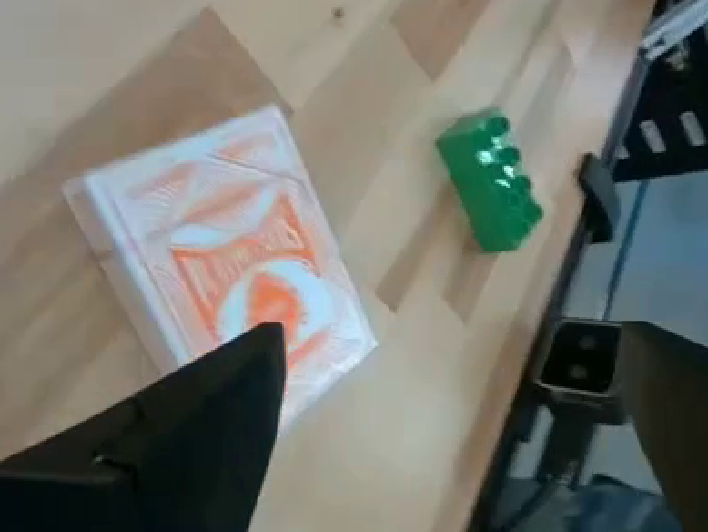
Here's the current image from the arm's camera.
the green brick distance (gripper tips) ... 17.9 cm
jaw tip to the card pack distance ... 9.1 cm
